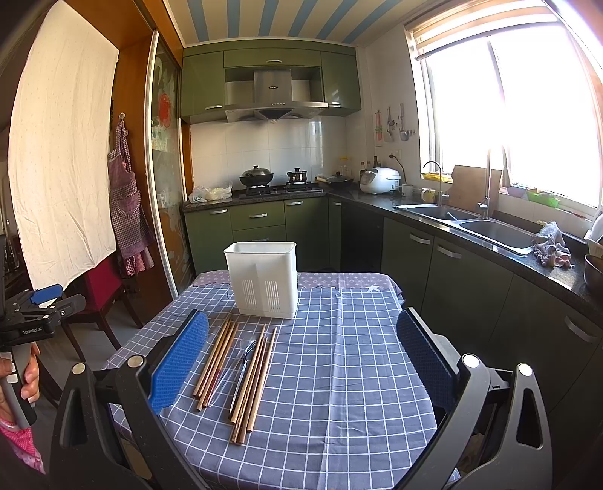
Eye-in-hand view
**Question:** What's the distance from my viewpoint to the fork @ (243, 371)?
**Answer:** 342 millimeters

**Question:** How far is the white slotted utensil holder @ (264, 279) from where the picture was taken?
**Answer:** 465 millimeters

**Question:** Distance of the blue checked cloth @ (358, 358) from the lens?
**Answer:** 367 millimeters

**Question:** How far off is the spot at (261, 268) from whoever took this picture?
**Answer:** 456 millimeters

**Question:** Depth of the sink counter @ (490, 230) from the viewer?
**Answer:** 854 millimeters

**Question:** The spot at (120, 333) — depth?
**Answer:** 1361 millimeters

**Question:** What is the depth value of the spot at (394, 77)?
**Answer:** 1488 millimeters

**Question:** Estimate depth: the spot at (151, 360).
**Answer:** 67 millimeters

